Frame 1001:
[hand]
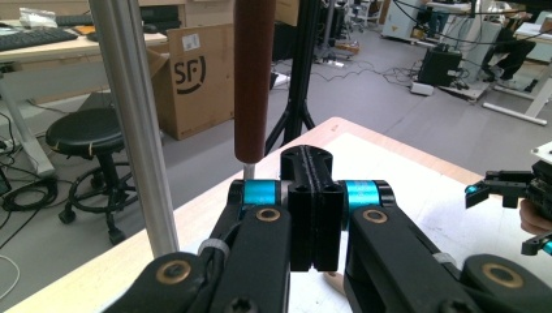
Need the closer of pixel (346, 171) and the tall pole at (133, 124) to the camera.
Between the tall pole at (133, 124) and pixel (346, 171), the nearer to the camera turns out to be the tall pole at (133, 124).
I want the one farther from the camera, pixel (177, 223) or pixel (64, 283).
Between pixel (177, 223) and pixel (64, 283), the object deeper in the scene is pixel (177, 223).
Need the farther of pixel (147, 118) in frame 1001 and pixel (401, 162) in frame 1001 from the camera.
Of pixel (147, 118) in frame 1001 and pixel (401, 162) in frame 1001, the more remote from the camera is pixel (401, 162) in frame 1001.
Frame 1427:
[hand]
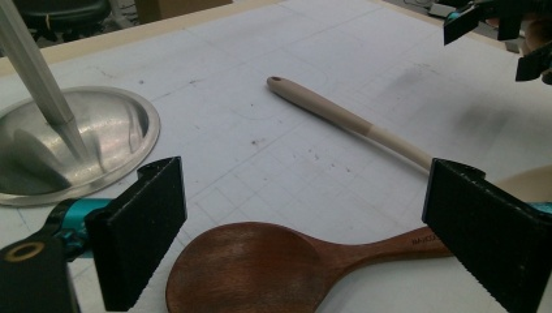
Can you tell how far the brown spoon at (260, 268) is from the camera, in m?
By my estimate, the brown spoon at (260, 268) is 0.173 metres from the camera.
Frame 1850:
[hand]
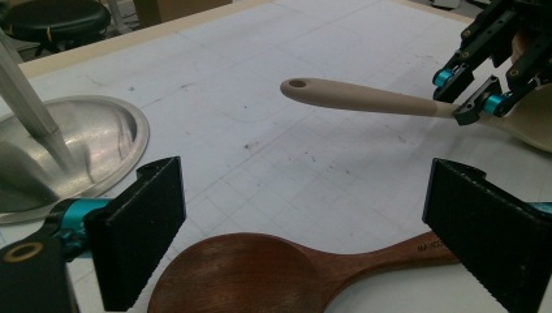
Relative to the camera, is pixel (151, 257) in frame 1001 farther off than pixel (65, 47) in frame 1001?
No.
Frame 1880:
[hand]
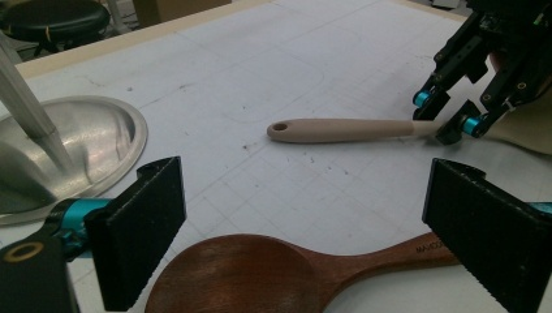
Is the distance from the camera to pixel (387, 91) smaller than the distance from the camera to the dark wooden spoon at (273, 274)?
No.
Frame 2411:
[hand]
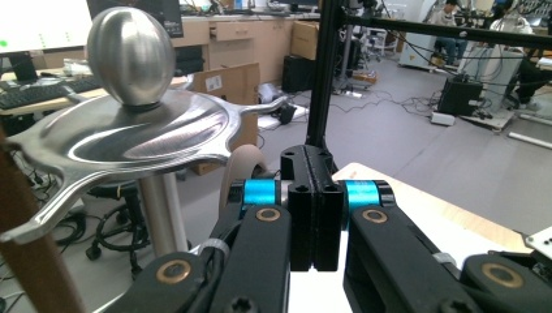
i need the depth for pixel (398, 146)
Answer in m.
The image puts pixel (398, 146) at a depth of 2.387 metres.
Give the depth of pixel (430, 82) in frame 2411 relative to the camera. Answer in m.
Relative to the camera, pixel (430, 82) in frame 2411 sits at a depth of 4.172 metres.
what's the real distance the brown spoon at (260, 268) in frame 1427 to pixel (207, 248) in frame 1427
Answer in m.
The 3D distance between the brown spoon at (260, 268) in frame 1427 and pixel (207, 248) in frame 1427 comes to 0.035 metres.
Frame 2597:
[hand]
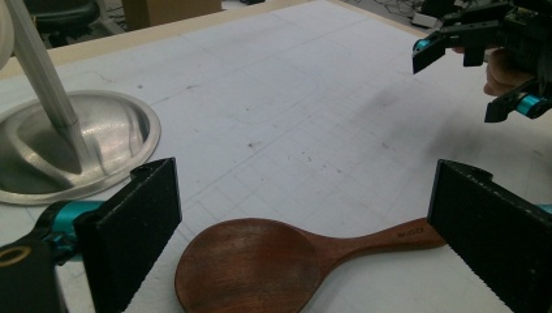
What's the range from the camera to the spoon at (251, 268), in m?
The depth of the spoon at (251, 268) is 0.184 metres.
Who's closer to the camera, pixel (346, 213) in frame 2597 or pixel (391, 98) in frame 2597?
Comparing pixel (346, 213) in frame 2597 with pixel (391, 98) in frame 2597, the nearer to the camera is pixel (346, 213) in frame 2597.
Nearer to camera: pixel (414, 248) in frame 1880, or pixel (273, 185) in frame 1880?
Between pixel (414, 248) in frame 1880 and pixel (273, 185) in frame 1880, the one more in the foreground is pixel (414, 248) in frame 1880.
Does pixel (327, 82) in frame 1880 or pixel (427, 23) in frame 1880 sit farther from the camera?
For pixel (327, 82) in frame 1880 versus pixel (427, 23) in frame 1880, the deeper object is pixel (427, 23) in frame 1880.
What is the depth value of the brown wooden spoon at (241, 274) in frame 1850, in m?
The range from the camera to the brown wooden spoon at (241, 274) in frame 1850 is 0.162 metres.
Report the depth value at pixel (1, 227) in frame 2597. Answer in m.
The z-distance from the camera to pixel (1, 227) in frame 2597 is 0.189 metres.
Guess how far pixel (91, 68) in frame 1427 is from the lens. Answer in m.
Pixel (91, 68) in frame 1427 has a depth from the camera of 0.321 metres.
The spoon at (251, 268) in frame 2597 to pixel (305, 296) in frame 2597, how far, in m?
A straight line from the spoon at (251, 268) in frame 2597 to pixel (305, 296) in frame 2597 would be 0.038 metres long.
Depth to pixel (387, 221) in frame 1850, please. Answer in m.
From the lens, pixel (387, 221) in frame 1850 is about 0.206 metres away.
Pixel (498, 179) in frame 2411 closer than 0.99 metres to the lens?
No.
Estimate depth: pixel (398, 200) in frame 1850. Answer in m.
Pixel (398, 200) in frame 1850 sits 0.219 metres from the camera.
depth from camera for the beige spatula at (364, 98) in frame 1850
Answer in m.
The beige spatula at (364, 98) in frame 1850 is at a depth of 0.210 metres.
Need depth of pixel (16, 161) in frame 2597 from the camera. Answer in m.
Seen from the camera, pixel (16, 161) in frame 2597 lies at a depth of 0.220 metres.
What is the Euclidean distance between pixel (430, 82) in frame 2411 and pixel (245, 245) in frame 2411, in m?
The distance separating pixel (430, 82) in frame 2411 and pixel (245, 245) in frame 2411 is roughly 4.836 metres.
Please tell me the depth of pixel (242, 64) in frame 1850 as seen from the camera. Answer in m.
By my estimate, pixel (242, 64) in frame 1850 is 0.352 metres from the camera.
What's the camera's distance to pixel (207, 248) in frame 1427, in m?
Measured from the camera, pixel (207, 248) in frame 1427 is 0.175 metres away.
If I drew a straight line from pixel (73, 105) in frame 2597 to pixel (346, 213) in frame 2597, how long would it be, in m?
The distance from pixel (73, 105) in frame 2597 to pixel (346, 213) in frame 2597 is 0.278 metres.
